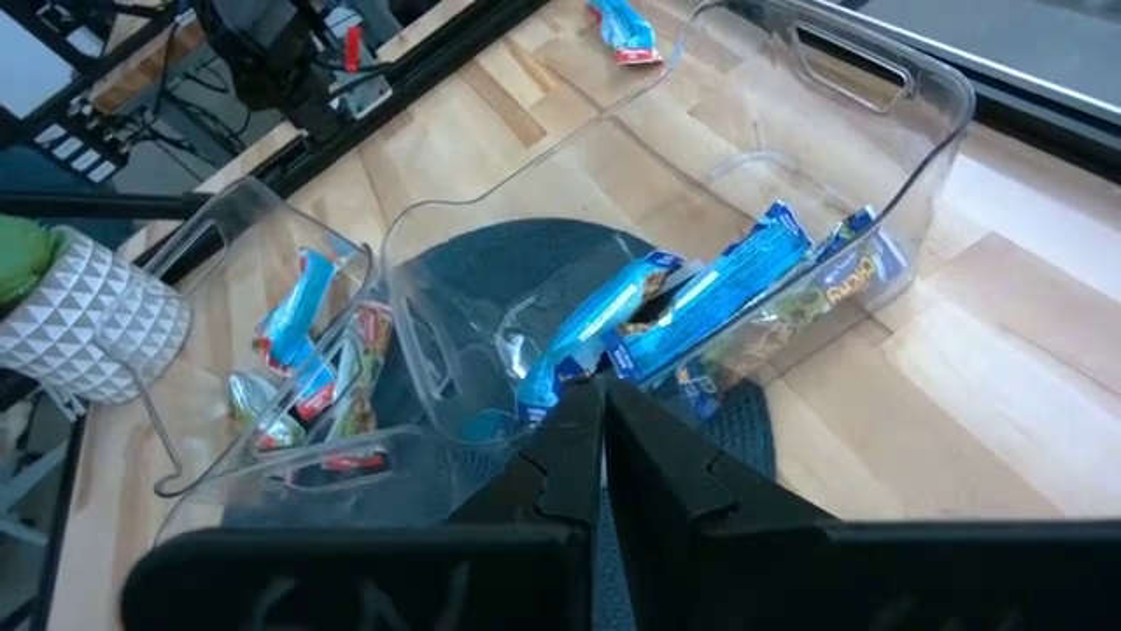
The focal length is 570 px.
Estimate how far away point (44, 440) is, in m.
2.11
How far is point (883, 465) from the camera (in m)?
0.25
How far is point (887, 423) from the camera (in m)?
0.26
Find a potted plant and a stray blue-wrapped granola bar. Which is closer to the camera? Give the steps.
Potted plant: at (95, 321), depth ≈ 49.8 cm
Stray blue-wrapped granola bar: at (648, 344), depth ≈ 30.6 cm
Compare the depths: 30.6 < 49.8
Closer to the camera: stray blue-wrapped granola bar
